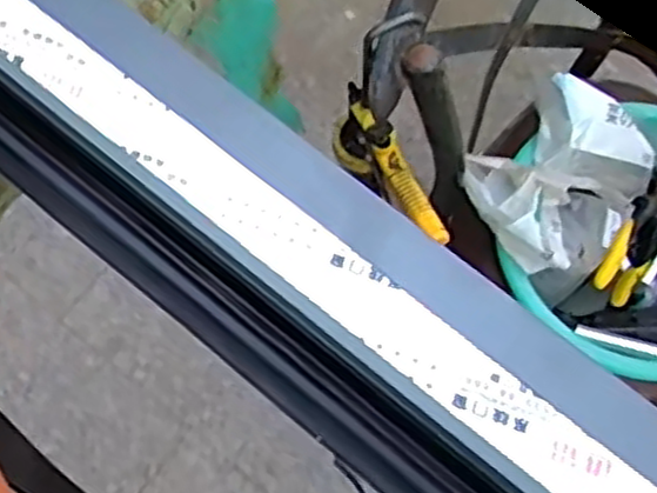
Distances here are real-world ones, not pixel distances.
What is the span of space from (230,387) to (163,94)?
3.794ft

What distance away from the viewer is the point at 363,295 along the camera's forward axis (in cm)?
30.2

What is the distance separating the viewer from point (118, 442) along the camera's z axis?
1.41m

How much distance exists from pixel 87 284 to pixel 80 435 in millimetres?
255

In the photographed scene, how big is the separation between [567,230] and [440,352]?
69.9 cm

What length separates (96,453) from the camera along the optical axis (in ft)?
4.59

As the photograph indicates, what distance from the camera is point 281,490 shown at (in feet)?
4.60

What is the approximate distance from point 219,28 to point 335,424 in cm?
32.3

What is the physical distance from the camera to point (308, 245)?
0.31 metres

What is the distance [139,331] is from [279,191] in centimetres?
120.9

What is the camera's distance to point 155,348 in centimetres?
145.9

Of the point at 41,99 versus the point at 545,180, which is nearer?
the point at 41,99

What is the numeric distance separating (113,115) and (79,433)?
1194 millimetres

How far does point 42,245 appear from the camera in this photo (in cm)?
145.4

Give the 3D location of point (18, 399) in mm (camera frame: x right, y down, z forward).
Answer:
(-515, 253, 1420)

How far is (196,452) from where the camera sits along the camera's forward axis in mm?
1399

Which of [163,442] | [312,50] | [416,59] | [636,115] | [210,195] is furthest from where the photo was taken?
[312,50]

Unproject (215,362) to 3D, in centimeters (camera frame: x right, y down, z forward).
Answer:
(-19.0, 19.6, 144.8)

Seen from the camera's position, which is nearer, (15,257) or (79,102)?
(79,102)

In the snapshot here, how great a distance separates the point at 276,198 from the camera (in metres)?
0.31

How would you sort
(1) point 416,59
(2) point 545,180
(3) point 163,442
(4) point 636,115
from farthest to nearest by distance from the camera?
(3) point 163,442
(4) point 636,115
(2) point 545,180
(1) point 416,59

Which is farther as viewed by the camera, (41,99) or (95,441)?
(95,441)

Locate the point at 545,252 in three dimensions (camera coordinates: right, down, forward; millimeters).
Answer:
(224, 6, 900)
